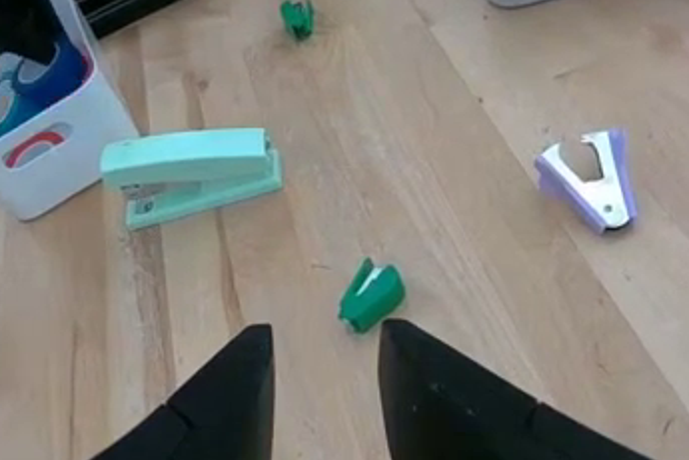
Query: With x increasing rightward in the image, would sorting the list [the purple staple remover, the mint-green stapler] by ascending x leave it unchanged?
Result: no
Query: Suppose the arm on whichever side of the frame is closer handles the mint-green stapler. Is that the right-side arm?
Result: no
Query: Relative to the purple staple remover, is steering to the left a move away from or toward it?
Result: away from
